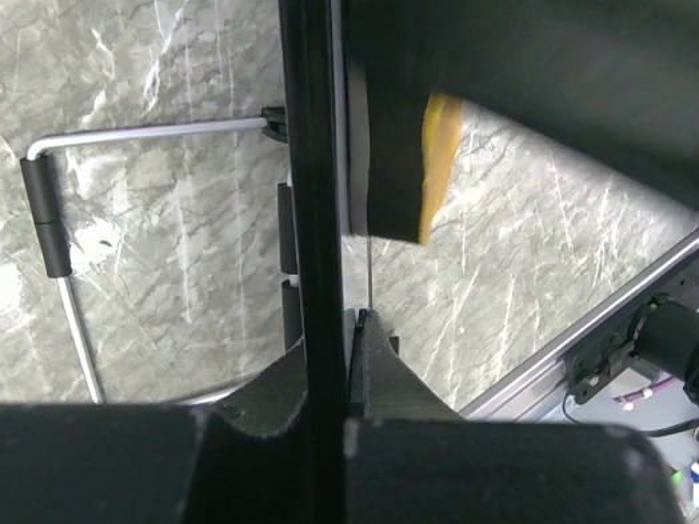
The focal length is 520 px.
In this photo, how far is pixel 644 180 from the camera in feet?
0.260

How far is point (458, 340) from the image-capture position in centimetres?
38.2

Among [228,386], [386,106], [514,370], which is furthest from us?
[514,370]

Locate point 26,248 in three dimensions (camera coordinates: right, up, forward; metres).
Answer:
(-0.140, 0.006, 0.231)

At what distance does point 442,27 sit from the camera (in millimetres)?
79

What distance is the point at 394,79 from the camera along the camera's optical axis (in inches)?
3.36

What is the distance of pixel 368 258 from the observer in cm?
31.7

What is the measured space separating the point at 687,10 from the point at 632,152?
21 millimetres

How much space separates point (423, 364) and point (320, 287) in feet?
1.029

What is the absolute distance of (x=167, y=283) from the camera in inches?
10.47

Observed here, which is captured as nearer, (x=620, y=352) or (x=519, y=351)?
(x=519, y=351)

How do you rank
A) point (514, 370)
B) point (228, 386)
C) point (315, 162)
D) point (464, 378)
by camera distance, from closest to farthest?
point (315, 162)
point (228, 386)
point (464, 378)
point (514, 370)

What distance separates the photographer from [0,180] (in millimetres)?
217

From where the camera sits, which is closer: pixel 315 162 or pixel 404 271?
pixel 315 162

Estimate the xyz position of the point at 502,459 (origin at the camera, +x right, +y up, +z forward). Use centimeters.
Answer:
(0.9, -1.2, 3.1)

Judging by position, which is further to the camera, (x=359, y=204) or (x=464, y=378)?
(x=464, y=378)

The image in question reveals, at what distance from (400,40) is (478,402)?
0.384 m

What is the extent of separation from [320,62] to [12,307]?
0.233 metres

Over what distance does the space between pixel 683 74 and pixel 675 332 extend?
1.466ft

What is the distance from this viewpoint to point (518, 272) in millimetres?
385

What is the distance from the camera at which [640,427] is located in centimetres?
57.4

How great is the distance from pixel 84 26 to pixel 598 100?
208mm

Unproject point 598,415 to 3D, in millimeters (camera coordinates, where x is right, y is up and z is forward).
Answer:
(252, -156, 518)
